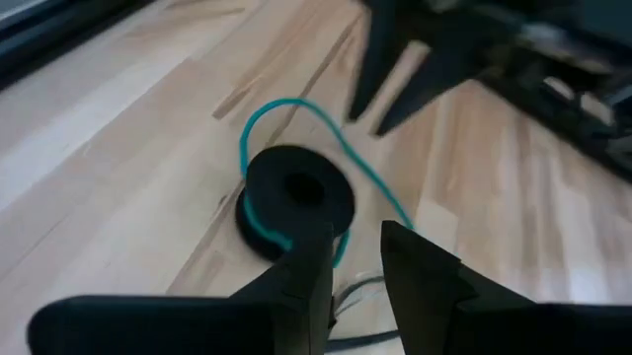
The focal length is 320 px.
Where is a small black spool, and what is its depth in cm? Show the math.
Position in the image: (301, 198)
Edge pixels: (236, 218), (344, 176)
Apparent size = √((344 − 236)² + (218 − 176)²) = 116 px
Actual size ≈ 7.2 cm
Distance = focal length × actual size ÷ apparent size = 320 × 7.2 ÷ 116 = 19.9 cm
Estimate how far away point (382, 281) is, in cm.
21.8
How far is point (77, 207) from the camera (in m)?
0.168
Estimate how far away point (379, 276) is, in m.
0.219
